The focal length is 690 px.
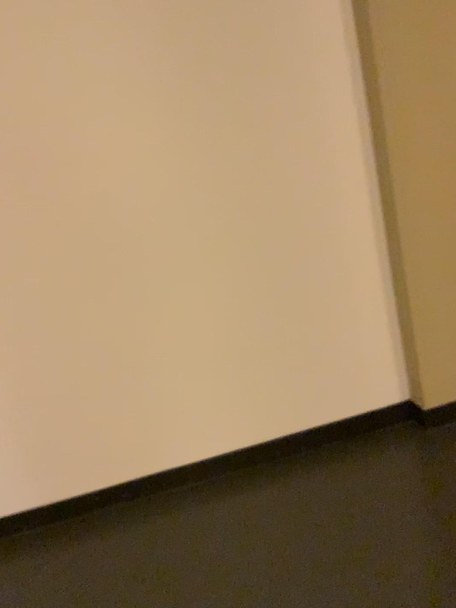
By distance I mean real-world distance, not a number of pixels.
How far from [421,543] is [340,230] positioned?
1.22 meters

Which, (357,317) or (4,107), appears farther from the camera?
(357,317)

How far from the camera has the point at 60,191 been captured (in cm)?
253

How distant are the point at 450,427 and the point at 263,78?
1.60 metres

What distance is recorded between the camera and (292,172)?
272cm

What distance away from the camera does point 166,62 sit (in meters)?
2.52

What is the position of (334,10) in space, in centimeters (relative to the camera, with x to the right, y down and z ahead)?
(40, -111, 263)

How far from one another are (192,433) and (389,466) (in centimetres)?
79

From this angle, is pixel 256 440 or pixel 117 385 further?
pixel 256 440

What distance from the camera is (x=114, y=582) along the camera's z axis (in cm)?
236

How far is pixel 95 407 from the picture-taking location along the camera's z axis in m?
2.75

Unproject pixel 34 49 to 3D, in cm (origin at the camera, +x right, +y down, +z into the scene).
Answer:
(-68, -89, 240)

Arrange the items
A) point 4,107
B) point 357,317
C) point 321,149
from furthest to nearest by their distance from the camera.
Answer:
point 357,317 → point 321,149 → point 4,107

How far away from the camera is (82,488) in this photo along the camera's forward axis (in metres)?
2.83

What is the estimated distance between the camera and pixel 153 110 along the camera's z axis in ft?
8.35

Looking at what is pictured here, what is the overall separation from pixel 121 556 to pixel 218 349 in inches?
33.9

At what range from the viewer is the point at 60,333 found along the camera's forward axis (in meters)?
2.65

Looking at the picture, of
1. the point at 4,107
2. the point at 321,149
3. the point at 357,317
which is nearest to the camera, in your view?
the point at 4,107

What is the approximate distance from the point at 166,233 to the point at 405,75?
1.07 m

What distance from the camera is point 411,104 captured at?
2.64m

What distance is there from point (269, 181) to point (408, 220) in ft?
1.86

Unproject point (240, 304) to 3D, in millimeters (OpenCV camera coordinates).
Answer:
(51, 3, 2797)

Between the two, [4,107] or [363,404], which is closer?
[4,107]
